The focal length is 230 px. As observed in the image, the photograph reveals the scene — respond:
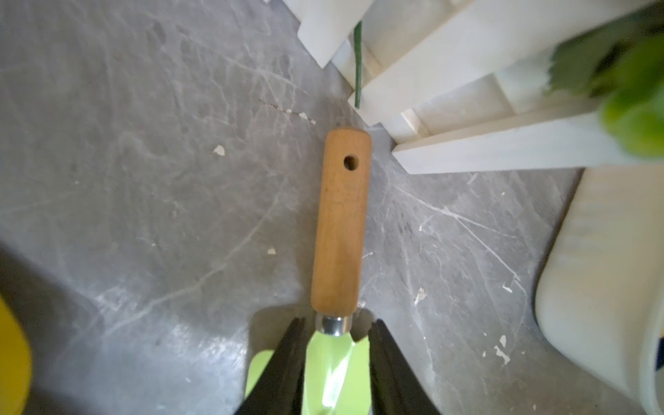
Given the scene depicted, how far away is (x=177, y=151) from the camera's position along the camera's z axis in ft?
0.32

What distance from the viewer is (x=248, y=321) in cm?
11.3

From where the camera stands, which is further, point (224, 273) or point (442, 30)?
point (224, 273)

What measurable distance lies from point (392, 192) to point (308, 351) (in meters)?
0.09

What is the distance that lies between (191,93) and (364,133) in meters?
0.08

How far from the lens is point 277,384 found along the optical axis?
63 mm

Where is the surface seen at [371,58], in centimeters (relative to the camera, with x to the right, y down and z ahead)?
(1.7, -5.8, 10.1)

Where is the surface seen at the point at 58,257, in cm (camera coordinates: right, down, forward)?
(-10.3, 2.0, 8.7)

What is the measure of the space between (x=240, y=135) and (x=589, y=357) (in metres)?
0.26

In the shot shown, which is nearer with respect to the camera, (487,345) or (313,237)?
(313,237)

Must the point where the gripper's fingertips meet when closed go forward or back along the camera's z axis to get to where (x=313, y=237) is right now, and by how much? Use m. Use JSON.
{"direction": "forward", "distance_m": 0.027}

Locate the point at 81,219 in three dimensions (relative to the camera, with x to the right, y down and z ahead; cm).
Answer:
(-9.6, 0.6, 8.9)

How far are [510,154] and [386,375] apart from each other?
7.9 cm

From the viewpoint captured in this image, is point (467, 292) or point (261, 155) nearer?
point (261, 155)

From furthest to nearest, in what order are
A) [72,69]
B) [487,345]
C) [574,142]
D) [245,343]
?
1. [487,345]
2. [245,343]
3. [72,69]
4. [574,142]

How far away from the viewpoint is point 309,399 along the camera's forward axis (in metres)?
0.11

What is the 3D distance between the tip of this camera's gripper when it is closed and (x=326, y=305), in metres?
0.01

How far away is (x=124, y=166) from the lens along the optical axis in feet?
0.30

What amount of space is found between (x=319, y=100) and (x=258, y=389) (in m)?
0.11

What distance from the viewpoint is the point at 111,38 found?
0.09 m

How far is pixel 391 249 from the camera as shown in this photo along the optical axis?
140 mm

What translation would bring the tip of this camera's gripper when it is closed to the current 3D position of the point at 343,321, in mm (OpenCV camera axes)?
(5, 1, 10)

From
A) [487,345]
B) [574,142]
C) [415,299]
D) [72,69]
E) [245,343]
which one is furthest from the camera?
[487,345]

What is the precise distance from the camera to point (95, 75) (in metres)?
0.09

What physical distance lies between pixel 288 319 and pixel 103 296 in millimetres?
77

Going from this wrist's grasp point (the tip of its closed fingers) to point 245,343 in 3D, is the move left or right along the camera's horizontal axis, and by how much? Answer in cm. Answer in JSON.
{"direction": "left", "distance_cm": 4.3}

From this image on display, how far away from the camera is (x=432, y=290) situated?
6.04 inches
